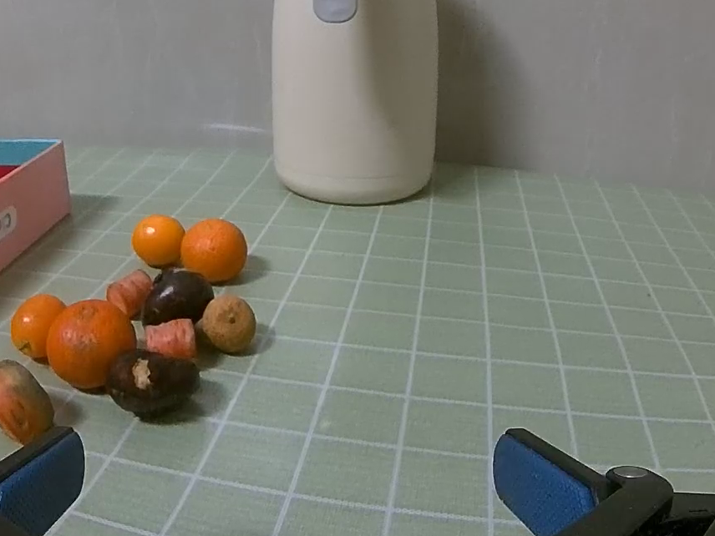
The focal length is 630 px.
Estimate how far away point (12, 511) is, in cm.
9.3
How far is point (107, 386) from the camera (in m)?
0.256
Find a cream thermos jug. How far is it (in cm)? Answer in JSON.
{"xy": [354, 2], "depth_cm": 35.6}
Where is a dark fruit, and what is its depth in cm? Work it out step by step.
Position in the image: (149, 382)
Opposite edges: (108, 375), (191, 394)
Span in the image = sqrt((191 - 108)**2 + (394 - 375)**2) = 85 px
Physical span ~ 3.6 cm
Depth = focal length * physical span / span in the image = 630 * 3.6 / 85 = 26.7 cm
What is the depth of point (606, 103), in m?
0.519
